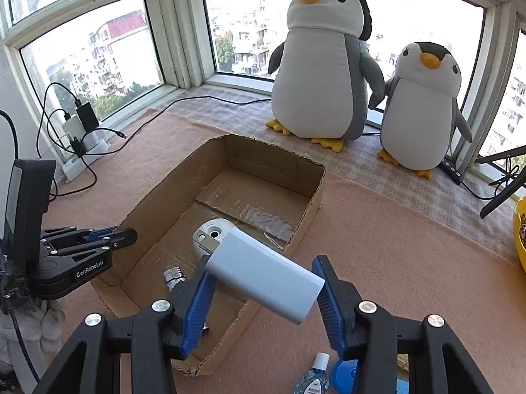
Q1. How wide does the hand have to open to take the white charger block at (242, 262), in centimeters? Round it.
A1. 2 cm.

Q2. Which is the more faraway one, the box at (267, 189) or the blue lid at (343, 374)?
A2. The box.

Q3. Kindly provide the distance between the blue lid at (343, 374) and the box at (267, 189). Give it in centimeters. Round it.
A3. 25 cm.

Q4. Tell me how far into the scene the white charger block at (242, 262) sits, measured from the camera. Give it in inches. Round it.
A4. 4 in.

